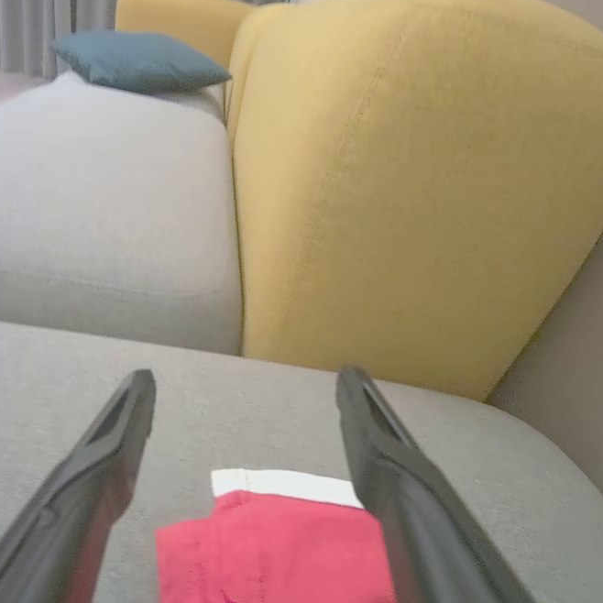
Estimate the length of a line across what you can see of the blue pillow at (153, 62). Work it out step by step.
Physical size ≈ 51.4 cm
Edges: (62, 58), (221, 66)
Size in the image = √((221 − 62)² + (66 − 58)²) = 159 px
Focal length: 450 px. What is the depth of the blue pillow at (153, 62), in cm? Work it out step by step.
Distance from the camera = focal length × physical size ÷ size in the image = 450 × 51.4 ÷ 159 = 145.5 cm
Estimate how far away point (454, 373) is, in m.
0.52
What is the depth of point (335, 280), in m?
0.44
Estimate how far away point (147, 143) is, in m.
0.90
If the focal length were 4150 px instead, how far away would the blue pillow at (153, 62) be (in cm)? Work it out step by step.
Distance from the camera = focal length × physical size ÷ size in the image = 4150 × 51.4 ÷ 159 = 1341.6 cm
